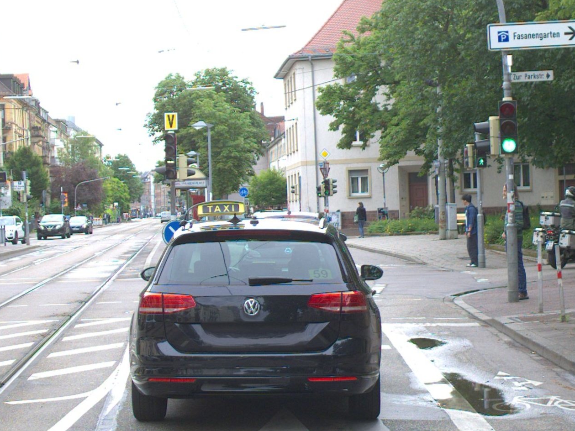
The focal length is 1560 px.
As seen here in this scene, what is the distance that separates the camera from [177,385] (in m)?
10.1

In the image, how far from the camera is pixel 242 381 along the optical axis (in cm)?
977

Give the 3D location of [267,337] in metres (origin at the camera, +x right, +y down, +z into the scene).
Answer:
(-0.13, 0.79, 10.13)

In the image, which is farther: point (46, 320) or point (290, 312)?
point (46, 320)

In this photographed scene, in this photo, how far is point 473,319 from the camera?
869 inches

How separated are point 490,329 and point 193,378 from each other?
10.6 m

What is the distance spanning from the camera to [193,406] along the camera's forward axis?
10.1m

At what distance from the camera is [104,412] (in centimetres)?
1198

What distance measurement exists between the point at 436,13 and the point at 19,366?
30.4 metres

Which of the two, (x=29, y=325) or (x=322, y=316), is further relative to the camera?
(x=29, y=325)

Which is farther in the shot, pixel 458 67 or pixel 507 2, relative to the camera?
pixel 458 67

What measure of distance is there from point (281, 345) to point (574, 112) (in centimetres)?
3615

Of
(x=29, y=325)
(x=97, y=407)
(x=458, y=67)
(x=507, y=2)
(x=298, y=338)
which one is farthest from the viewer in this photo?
(x=458, y=67)

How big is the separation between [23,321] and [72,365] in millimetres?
6989

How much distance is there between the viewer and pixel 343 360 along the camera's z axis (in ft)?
33.0

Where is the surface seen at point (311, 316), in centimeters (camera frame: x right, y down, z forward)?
(15, 65, 1011)

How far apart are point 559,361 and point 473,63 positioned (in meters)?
28.6

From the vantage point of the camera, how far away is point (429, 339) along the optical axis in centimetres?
1888

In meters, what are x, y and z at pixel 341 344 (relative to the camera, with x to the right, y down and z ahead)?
(0.35, 0.82, 10.09)

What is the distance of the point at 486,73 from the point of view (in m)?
43.8

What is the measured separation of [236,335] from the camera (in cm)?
1009

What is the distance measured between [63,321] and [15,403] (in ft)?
30.9

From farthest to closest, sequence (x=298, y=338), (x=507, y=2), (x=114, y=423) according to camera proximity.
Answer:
(x=507, y=2) → (x=114, y=423) → (x=298, y=338)
